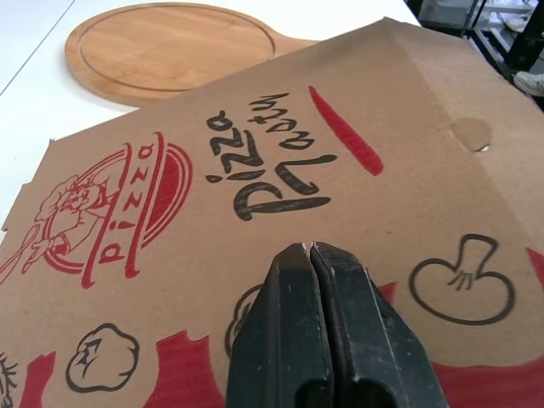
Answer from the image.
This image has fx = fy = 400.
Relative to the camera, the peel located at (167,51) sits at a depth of 40 centimeters.
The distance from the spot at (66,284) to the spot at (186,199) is 5 centimeters.
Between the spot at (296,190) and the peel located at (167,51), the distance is 33 centimeters.
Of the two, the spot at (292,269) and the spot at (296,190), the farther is the spot at (296,190).
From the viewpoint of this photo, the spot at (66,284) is 14 centimeters away.
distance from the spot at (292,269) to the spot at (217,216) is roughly 6 centimeters
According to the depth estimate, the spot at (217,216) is 13 centimeters from the camera.
